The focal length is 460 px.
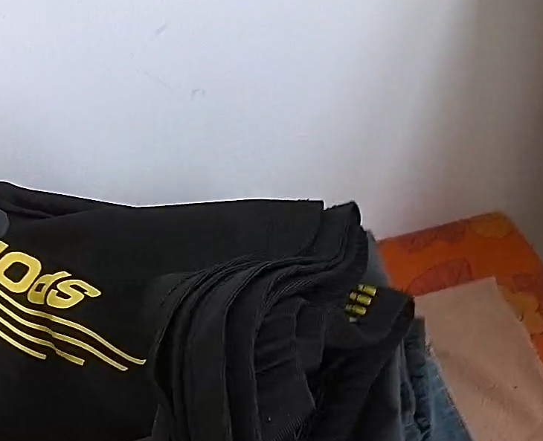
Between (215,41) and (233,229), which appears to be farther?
(215,41)

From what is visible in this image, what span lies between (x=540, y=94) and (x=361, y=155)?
0.628ft

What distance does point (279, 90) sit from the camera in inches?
13.69

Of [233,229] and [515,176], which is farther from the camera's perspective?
[515,176]

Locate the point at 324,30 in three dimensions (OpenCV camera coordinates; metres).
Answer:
(0.043, -0.144, 0.325)

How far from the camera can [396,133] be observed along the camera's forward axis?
1.245 feet

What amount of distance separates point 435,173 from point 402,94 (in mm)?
84

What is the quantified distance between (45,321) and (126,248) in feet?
0.156

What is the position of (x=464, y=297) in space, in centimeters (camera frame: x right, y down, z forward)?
(15.7, 5.6, 34.5)

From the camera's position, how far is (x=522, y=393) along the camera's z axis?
262mm

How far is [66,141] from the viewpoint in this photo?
345 mm

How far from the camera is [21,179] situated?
353mm

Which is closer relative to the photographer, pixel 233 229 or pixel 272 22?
pixel 233 229

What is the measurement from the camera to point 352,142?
0.380 metres

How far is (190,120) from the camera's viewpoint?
0.352 meters

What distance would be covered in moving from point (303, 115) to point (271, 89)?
1.34 inches

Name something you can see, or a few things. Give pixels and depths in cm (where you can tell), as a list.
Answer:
- black pants (62, 356)
- peach cloth (496, 387): 27.2 cm

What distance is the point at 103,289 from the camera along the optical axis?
0.180 meters
